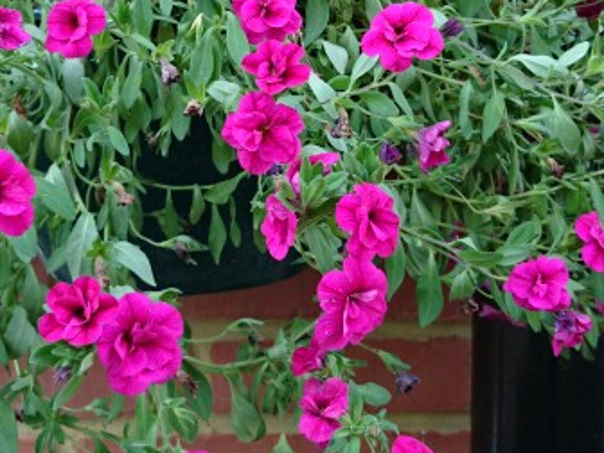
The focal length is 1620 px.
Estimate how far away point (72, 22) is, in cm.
58.7
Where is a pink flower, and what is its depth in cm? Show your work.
Position in the image: (141, 344)
Edge pixels: (124, 394), (155, 301)
Size in pixels = sqrt((155 - 124)^2 + (394 - 301)^2) = 98 px
Physical size: about 3.3 cm
Distance from the camera = focal length * physical size / size in pixels = 1620 * 3.3 / 98 = 54.6 cm
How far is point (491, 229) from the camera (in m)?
0.652
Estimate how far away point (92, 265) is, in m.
0.590
